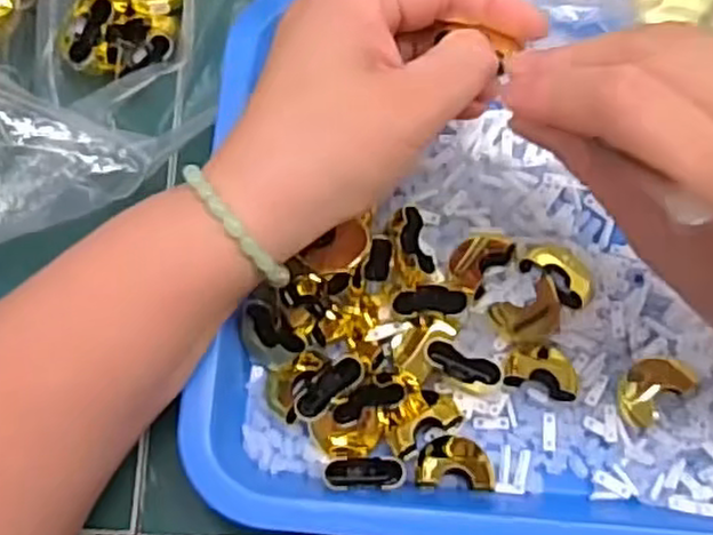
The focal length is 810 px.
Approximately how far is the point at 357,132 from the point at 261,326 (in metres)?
0.09

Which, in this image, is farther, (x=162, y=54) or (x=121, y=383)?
(x=162, y=54)

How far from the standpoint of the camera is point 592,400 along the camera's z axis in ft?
1.05

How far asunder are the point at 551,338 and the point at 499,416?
37mm

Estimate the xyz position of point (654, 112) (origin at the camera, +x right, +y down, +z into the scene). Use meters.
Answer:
(0.077, -0.040, 0.214)

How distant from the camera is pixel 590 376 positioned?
0.32 meters

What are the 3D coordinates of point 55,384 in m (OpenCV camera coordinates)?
(-0.096, 0.037, 0.255)

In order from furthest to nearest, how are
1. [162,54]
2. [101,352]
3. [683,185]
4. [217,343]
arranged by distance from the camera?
[162,54] → [217,343] → [101,352] → [683,185]

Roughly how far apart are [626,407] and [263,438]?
14.1cm

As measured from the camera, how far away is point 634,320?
32.7 cm

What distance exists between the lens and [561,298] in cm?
32.4

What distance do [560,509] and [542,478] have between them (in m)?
0.01

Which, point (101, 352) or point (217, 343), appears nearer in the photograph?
point (101, 352)

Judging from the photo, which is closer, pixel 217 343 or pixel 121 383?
pixel 121 383

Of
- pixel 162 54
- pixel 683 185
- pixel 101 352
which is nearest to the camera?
pixel 683 185

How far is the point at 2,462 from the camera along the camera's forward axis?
24.8cm

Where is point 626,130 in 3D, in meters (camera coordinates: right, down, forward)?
(0.071, -0.036, 0.216)

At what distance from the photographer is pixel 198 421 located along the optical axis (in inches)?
11.69

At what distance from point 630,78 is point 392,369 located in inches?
5.85

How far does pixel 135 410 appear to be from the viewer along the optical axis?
0.903 ft

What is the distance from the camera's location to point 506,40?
298mm

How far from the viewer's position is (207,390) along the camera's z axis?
11.81 inches

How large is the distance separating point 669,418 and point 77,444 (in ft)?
0.72
